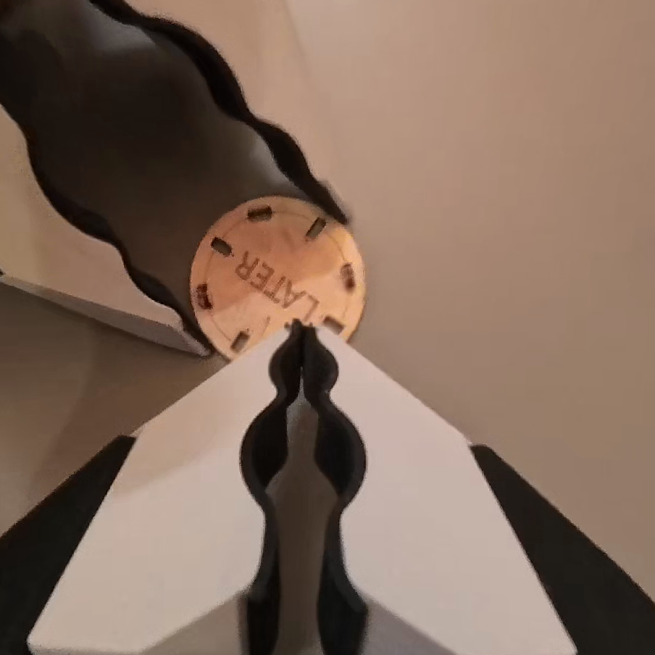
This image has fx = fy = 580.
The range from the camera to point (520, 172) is 180 mm.
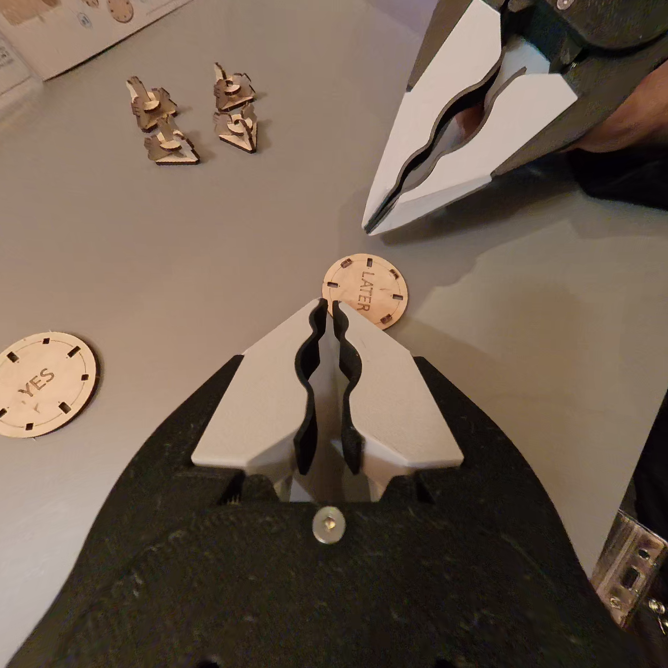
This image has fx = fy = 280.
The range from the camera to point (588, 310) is 182 mm.
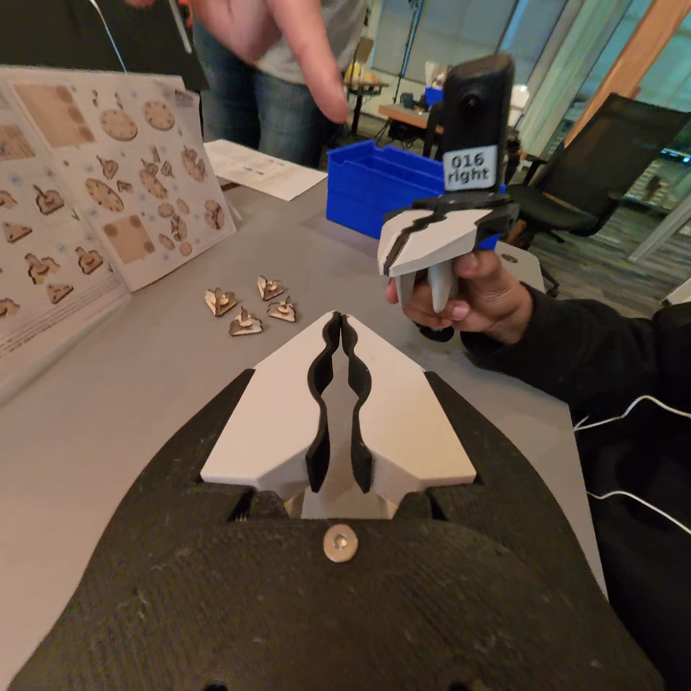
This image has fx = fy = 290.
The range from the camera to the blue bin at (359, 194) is 465 mm.
